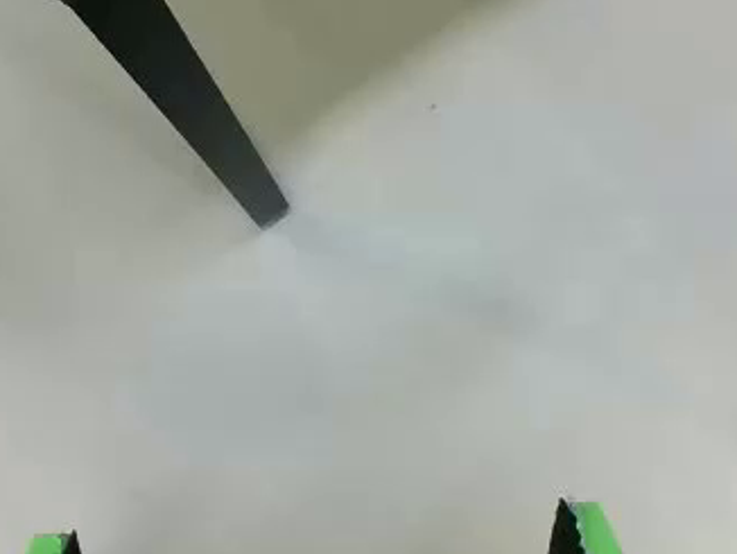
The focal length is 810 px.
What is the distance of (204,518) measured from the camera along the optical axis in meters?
0.231

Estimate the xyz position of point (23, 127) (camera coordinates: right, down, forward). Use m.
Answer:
(-0.111, -0.050, 0.245)

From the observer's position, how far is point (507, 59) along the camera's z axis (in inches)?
9.92

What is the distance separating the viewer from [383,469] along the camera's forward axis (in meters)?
0.234

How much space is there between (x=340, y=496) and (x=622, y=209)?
0.404 feet

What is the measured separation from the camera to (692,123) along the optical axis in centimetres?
25.1

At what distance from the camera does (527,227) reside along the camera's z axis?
9.65 inches

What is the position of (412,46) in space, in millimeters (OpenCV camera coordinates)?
(15, -73, 252)

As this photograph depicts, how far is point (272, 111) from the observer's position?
248mm

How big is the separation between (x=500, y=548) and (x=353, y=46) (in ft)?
0.526

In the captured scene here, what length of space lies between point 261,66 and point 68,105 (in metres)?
0.063

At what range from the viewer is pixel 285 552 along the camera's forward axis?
0.230m

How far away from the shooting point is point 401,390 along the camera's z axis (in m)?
0.237

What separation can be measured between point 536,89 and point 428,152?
41mm

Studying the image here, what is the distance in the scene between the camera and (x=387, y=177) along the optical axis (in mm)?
246

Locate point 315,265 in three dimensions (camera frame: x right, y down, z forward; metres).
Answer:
(-0.016, -0.003, 0.242)

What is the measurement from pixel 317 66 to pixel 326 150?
2.8 centimetres

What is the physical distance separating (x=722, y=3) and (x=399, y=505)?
0.200 m
